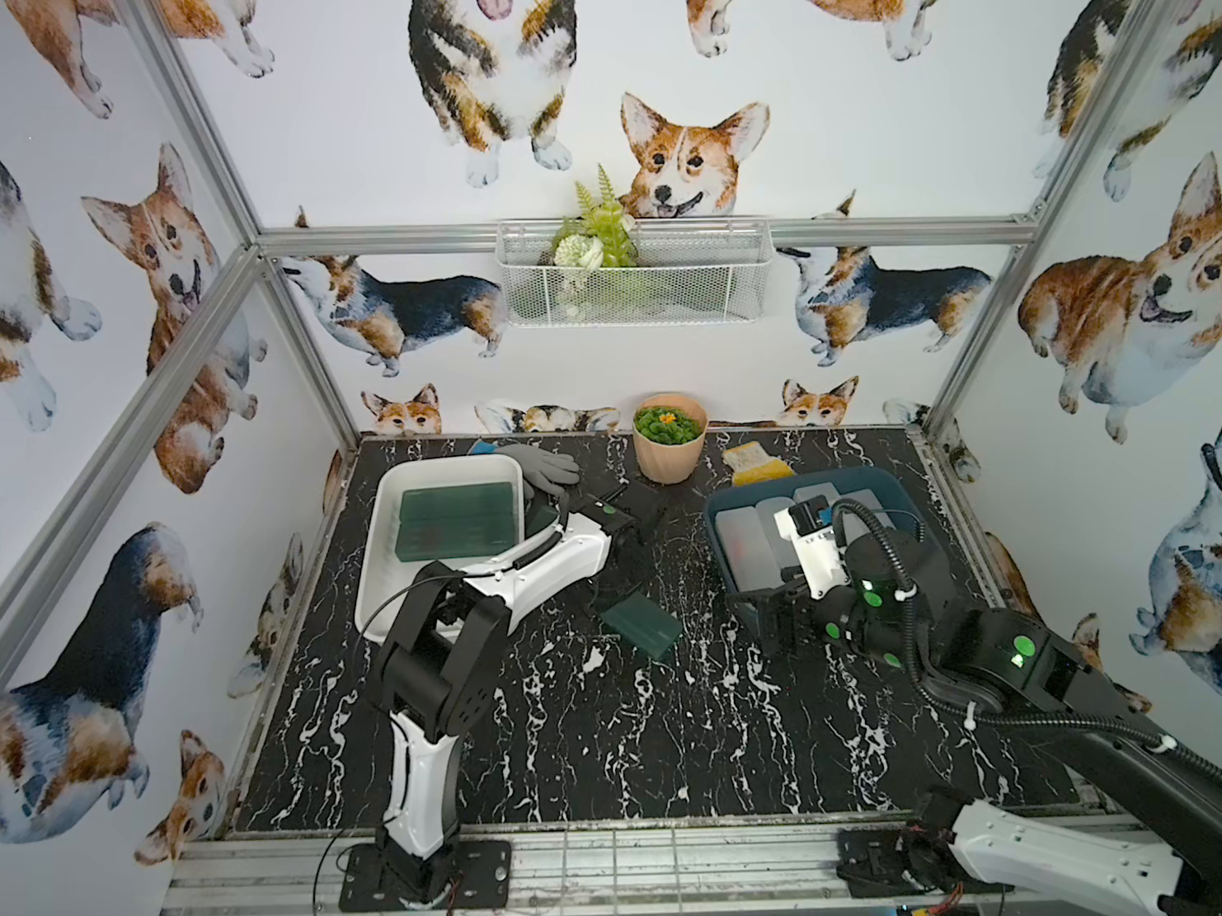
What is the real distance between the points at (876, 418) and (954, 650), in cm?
87.3
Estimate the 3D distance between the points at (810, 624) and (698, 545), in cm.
48.9
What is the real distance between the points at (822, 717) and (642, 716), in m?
0.257
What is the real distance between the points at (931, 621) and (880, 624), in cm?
4.0
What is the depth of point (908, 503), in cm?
103.2
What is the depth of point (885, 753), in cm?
84.7
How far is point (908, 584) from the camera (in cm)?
46.1
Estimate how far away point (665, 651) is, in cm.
94.1
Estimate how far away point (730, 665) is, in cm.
93.1
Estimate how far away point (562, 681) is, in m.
0.918
